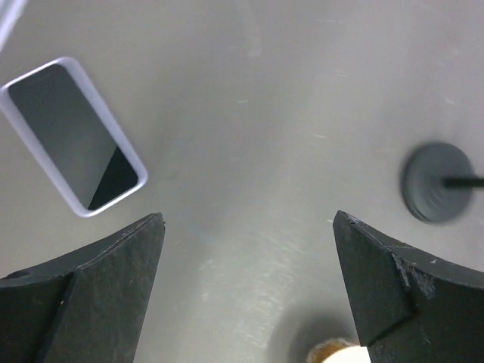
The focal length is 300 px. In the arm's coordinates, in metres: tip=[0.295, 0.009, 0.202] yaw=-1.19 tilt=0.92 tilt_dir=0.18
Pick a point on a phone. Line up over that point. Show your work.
Phone: at (53, 105)
Where the gripper would land: (208, 202)
Offset right in the picture ≈ -0.160 m
Offset up in the picture ≈ 0.102 m
Picture right, in the arm's axes = (cos(yaw), sin(yaw)) = (cos(-1.19), sin(-1.19)) = (0.372, -0.928)
Picture up, in the arm's axes = (-sin(yaw), cos(yaw)) = (0.928, 0.372)
Move = offset right · picture right + offset up · picture up = -0.160 · (0.372, -0.928) + 0.102 · (0.928, 0.372) = (0.035, 0.186) m
Goal = tip + move = (0.295, 0.009) + (0.035, 0.186) = (0.330, 0.195) m
Length of the move = √(0.035² + 0.186²) = 0.189 m
Lined up to begin with (within 0.02 m)? 0.189 ≥ 0.02, so no
